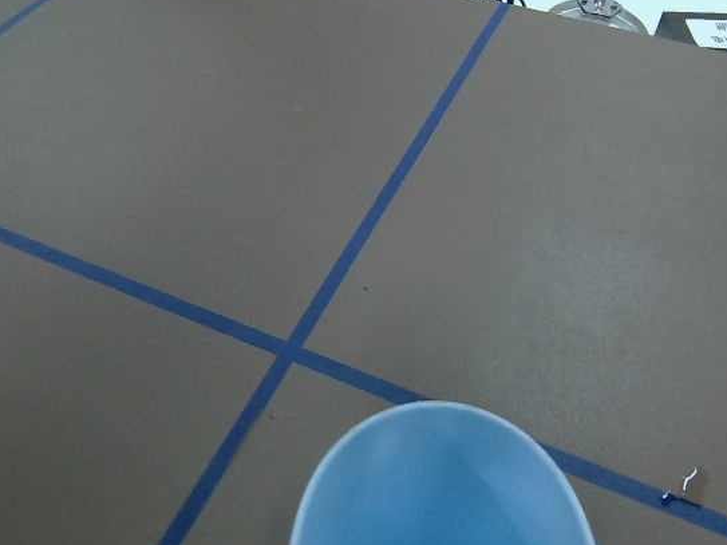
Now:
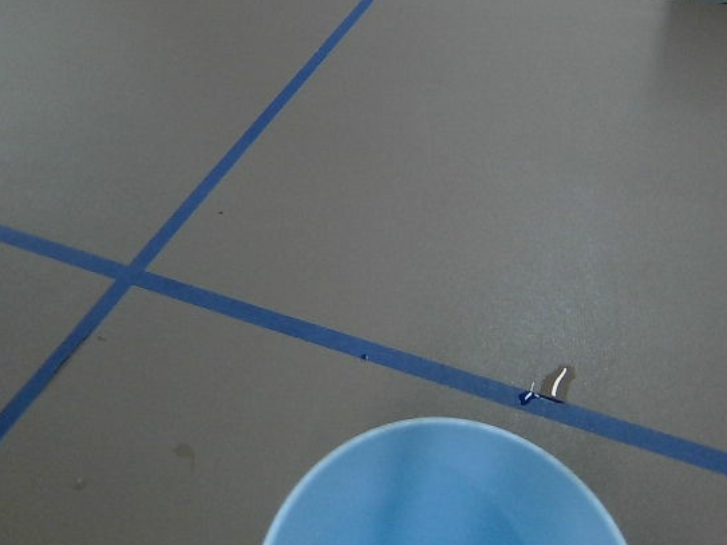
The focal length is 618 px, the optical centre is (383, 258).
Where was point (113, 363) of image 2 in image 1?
[288, 443]
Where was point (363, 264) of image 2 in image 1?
[503, 352]
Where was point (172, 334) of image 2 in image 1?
[337, 415]
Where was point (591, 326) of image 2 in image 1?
[718, 428]
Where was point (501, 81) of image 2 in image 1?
[615, 154]
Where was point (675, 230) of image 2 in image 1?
out of view
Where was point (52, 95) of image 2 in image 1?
[185, 147]
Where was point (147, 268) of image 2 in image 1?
[305, 345]
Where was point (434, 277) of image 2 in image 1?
[571, 370]
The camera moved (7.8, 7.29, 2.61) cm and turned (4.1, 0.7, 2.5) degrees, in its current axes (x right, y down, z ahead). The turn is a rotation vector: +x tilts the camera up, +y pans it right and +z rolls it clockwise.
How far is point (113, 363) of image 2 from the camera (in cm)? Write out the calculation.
In image 1: (288, 443)
Lens distortion: small
With the camera's turn undone = (288, 443) rotated by (-4.1, -0.7, -2.5) degrees = (287, 497)
Shift in x = 287 - 113 = 174 px
Pixels from centre = 287 - 383 = -96 px
Depth = (focal length · move right - pixels from centre · move ahead) / shift = (618 · 7.8 - (-96) · 2.61) / 174 = (4820.4 - (-250.56)) / 174 = 5070.96 / 174 = 29.1 cm
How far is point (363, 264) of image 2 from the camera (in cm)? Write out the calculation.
In image 1: (503, 352)
Lens distortion: small
With the camera's turn undone = (503, 352) rotated by (-4.1, -0.7, -2.5) degrees = (502, 392)
Shift in x = 502 - 363 = 139 px
Pixels from centre = 502 - 383 = 119 px
Depth = (focal length · move right - pixels from centre · move ahead) / shift = (618 · 7.8 - 119 · 2.61) / 139 = (4820.4 - 310.59) / 139 = 4509.81 / 139 = 32.4 cm
